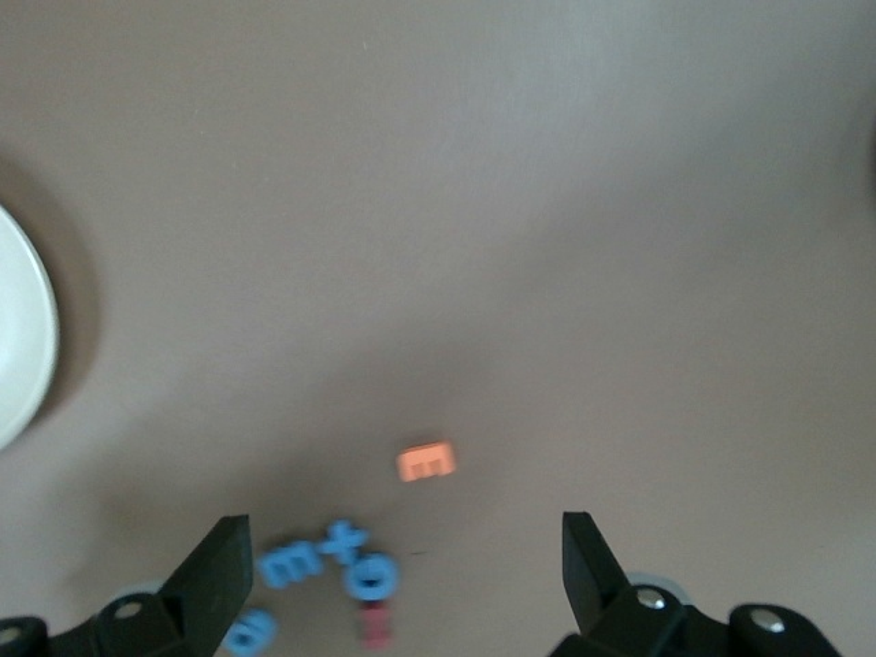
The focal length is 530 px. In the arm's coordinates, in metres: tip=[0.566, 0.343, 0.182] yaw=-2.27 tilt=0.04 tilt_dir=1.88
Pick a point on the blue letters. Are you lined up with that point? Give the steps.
Blue letters: at (303, 559)
Where the gripper would land: (428, 379)
Gap right in the image ≈ -0.088 m
Gap up in the image ≈ -0.127 m
Image right, in the arm's axes = (cos(yaw), sin(yaw)) = (cos(-2.27), sin(-2.27)) = (-0.644, -0.765)
Image up, in the arm's axes = (-sin(yaw), cos(yaw)) = (0.765, -0.644)
Move = gap right · image right + gap up · image up = -0.088 · (-0.644, -0.765) + (-0.127) · (0.765, -0.644) = (-0.040, 0.149) m
Target = tip + move = (0.566, 0.343) + (-0.040, 0.149) = (0.526, 0.492) m
Distance to move = √((-0.040)² + 0.149²) = 0.154 m
Lined up (within 0.02 m)? 0.154 ≥ 0.02, so no
